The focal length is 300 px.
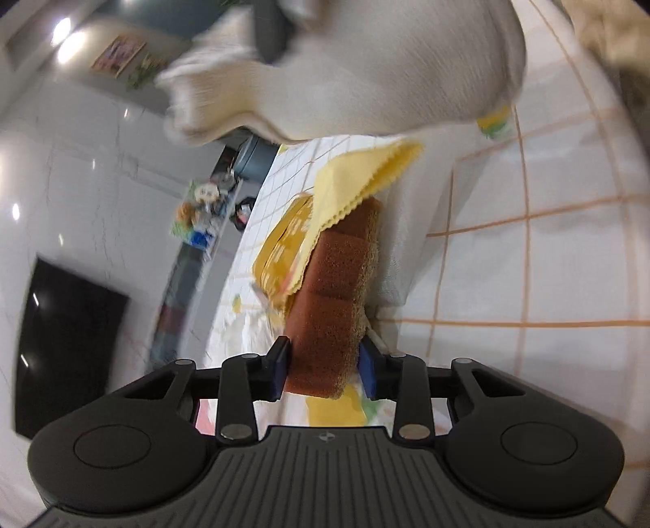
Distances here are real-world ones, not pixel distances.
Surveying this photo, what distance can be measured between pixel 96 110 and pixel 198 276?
1.411 m

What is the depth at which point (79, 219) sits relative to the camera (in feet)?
4.523

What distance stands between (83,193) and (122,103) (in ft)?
2.228

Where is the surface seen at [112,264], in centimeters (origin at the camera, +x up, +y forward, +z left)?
(4.6, 149.4, 126.4)

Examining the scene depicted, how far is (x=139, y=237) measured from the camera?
1587mm

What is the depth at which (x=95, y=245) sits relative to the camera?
1.436 meters

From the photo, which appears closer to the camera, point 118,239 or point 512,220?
point 512,220

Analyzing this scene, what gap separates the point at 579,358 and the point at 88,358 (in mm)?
1943

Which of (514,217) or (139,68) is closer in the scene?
(514,217)

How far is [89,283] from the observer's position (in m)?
1.332

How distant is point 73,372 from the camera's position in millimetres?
1233

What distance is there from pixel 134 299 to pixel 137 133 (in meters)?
1.076

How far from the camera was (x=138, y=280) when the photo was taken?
1576 millimetres

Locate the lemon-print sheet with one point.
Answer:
(528, 264)

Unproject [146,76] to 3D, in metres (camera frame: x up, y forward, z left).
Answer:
(1.410, 1.572, 1.292)

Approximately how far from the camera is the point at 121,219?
1.529 metres

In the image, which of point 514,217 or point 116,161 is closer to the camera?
point 514,217

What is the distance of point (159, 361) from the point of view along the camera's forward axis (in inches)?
63.51

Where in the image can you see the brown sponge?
[333, 309]
